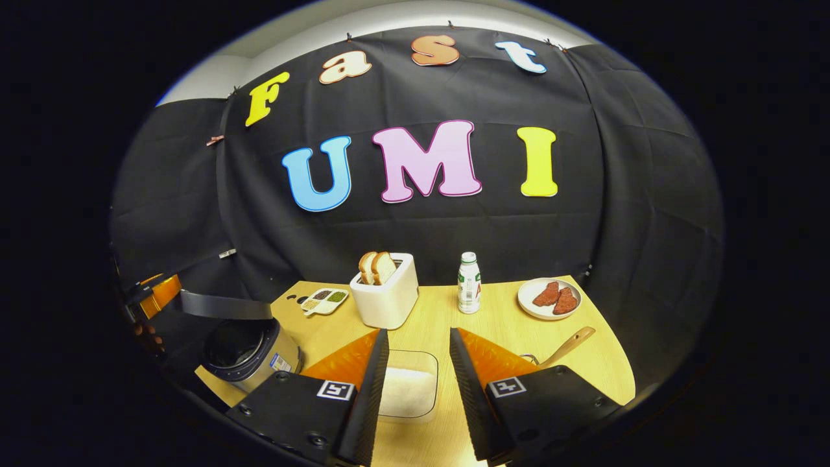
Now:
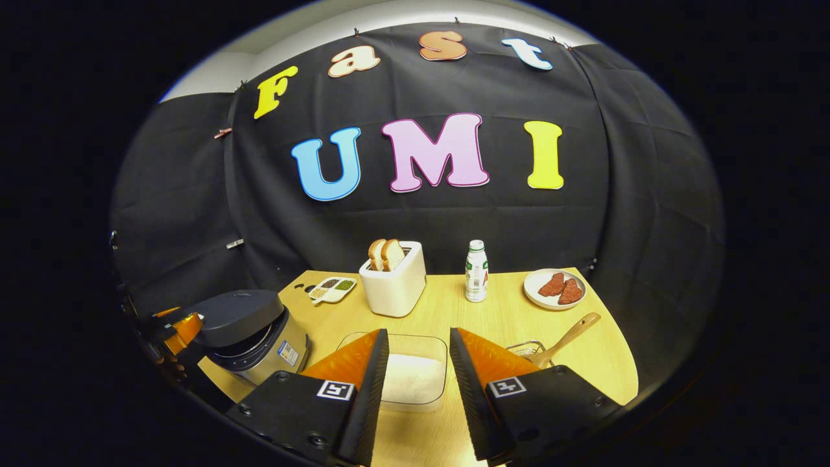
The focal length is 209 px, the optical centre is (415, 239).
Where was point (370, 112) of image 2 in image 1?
[361, 120]
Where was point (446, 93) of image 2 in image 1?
[438, 99]
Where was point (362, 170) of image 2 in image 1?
[352, 180]
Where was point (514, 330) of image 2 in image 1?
[508, 342]
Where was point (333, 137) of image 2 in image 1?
[323, 146]
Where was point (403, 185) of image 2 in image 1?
[394, 196]
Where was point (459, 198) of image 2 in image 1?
[451, 207]
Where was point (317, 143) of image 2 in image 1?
[307, 152]
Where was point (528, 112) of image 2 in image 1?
[521, 118]
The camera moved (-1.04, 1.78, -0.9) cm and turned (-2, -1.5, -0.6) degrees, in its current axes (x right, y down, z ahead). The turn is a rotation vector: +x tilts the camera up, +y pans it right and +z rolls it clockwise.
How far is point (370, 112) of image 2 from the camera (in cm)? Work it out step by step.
Same point in image 1: (361, 120)
Lens distortion: too large to triangulate
Estimated depth ≈ 64.3 cm
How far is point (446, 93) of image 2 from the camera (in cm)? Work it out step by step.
Same point in image 1: (438, 99)
Lens distortion: too large to triangulate
Estimated depth ≈ 59.3 cm
